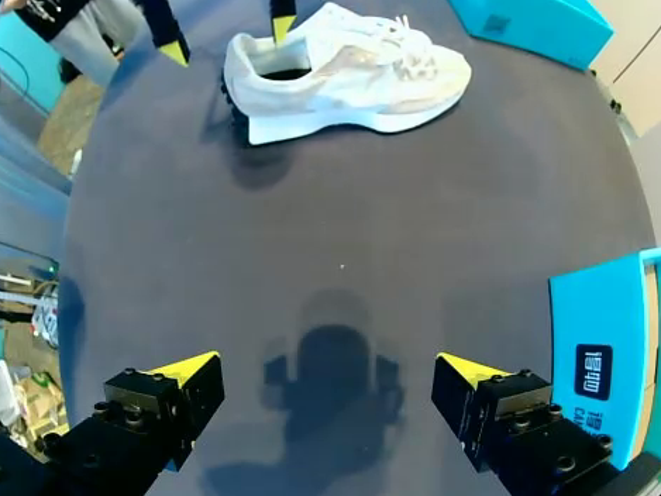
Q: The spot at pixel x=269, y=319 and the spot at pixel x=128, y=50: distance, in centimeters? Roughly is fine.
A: 59 cm
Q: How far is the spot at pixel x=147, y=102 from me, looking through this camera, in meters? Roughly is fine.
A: 0.35 m
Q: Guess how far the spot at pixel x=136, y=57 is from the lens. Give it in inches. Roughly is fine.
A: 15 in
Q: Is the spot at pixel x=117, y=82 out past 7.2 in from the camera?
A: yes
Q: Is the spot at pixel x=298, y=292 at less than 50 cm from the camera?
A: yes
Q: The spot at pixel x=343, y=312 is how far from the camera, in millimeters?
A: 279 mm
